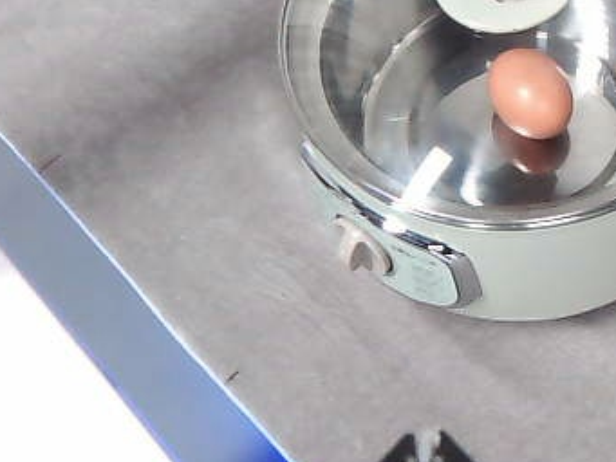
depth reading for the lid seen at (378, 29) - 514 millimeters
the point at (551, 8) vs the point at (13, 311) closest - The point at (551, 8)
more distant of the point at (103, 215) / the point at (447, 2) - The point at (103, 215)
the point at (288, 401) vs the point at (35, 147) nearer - The point at (288, 401)
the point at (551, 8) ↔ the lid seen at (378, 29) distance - 160 millimeters
